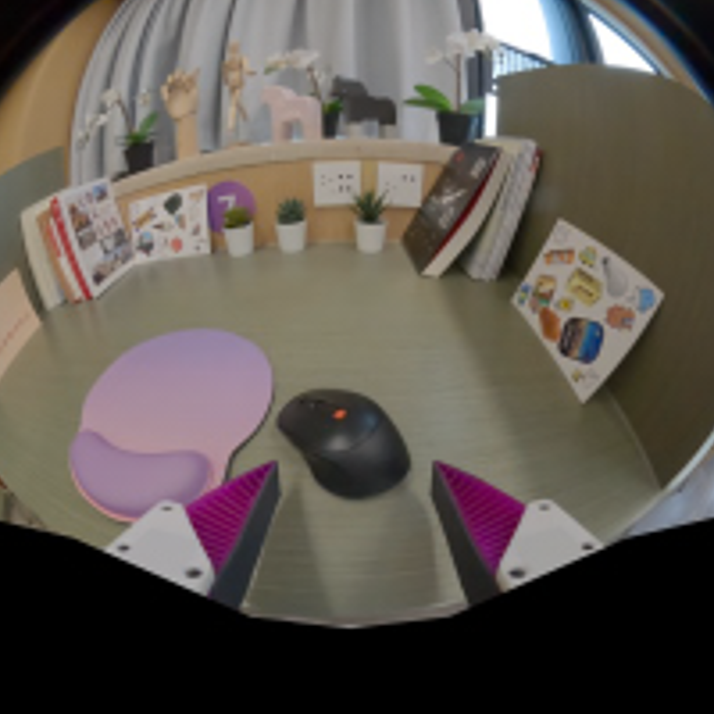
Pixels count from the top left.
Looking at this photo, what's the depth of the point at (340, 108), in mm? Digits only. 603
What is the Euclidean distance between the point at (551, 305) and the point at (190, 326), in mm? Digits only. 470
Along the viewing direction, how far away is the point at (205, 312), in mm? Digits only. 394
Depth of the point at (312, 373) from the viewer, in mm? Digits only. 306
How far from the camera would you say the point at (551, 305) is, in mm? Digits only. 342
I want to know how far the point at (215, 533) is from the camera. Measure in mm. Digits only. 87
